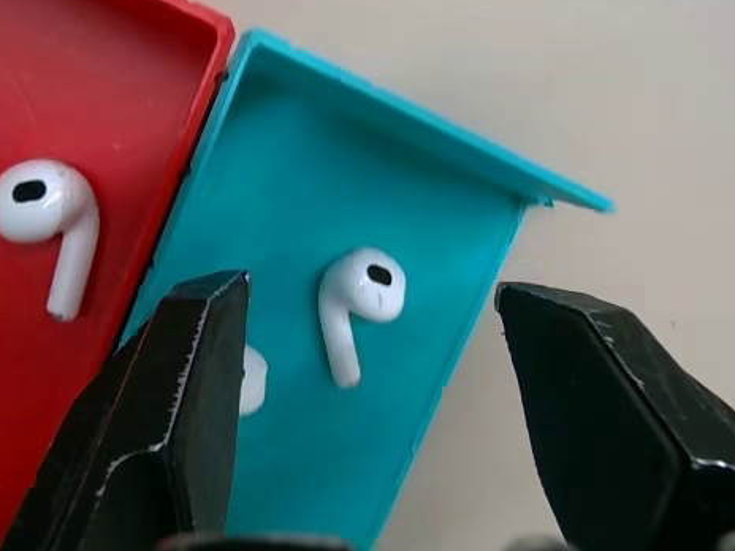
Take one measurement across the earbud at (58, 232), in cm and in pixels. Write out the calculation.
True size ~ 2.4 cm
Opposite edges: (16, 165), (87, 278)
Size in pixels = sqrt((87 - 16)**2 + (278 - 165)**2) = 133 px
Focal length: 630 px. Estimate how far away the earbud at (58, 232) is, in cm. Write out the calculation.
Depth = focal length * true size / size in pixels = 630 * 2.4 / 133 = 11.4 cm
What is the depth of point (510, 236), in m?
0.140
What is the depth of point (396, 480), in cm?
13.9
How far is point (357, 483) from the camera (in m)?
0.138
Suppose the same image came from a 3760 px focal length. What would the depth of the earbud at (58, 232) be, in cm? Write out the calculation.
Depth = focal length * true size / size in pixels = 3760 * 2.4 / 133 = 67.8 cm
